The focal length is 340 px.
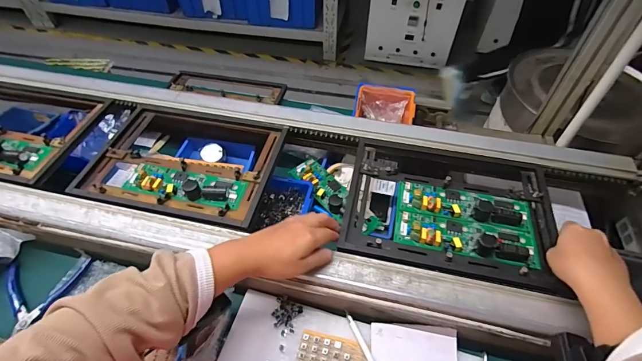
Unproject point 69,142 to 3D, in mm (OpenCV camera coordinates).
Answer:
(-456, -69, 624)

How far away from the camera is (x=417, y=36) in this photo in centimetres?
208.6

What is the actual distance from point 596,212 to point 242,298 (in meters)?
1.455

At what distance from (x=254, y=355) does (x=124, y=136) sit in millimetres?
452

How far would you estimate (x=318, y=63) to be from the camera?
7.516 feet

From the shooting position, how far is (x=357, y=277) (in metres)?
0.437

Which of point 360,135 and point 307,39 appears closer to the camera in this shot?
point 360,135

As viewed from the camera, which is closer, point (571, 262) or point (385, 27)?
point (571, 262)

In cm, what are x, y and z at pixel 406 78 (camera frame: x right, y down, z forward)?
(55.1, -65.8, 221.7)

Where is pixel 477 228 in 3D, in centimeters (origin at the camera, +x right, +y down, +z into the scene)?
(22.8, 7.0, 50.1)

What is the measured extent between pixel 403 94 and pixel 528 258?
1.322ft

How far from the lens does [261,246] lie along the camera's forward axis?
15.84 inches

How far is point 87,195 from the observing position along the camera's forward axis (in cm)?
55.8

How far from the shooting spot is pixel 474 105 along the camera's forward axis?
202.7 centimetres

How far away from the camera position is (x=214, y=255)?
37.8 centimetres

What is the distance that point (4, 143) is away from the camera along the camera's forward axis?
622mm

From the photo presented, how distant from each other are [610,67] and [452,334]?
58.3 cm

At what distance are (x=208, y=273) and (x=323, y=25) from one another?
207.9cm

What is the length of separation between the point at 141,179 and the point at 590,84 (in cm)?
85.4

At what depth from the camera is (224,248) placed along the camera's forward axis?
0.390 m

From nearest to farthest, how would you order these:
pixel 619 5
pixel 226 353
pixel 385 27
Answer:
pixel 226 353 < pixel 619 5 < pixel 385 27

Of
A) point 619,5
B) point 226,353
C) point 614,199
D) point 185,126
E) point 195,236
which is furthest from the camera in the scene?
point 614,199

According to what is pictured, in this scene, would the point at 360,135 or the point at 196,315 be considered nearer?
the point at 196,315
